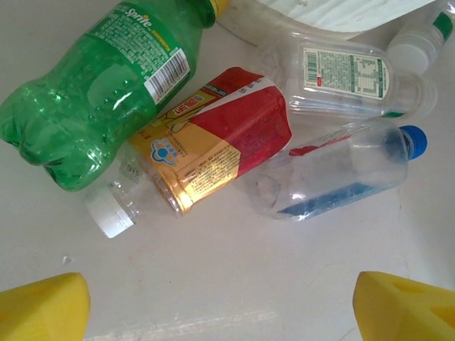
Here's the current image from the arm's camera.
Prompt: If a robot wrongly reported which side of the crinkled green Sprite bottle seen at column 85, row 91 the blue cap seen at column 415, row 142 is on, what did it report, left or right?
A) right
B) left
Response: B) left

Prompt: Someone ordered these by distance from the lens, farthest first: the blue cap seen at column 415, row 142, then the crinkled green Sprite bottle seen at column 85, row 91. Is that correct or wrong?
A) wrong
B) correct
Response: B) correct

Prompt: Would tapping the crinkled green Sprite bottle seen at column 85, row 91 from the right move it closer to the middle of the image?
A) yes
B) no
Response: B) no

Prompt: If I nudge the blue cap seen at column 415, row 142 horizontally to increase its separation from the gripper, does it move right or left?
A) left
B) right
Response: B) right

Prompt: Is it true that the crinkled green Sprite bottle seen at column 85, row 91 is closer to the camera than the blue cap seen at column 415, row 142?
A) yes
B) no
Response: A) yes

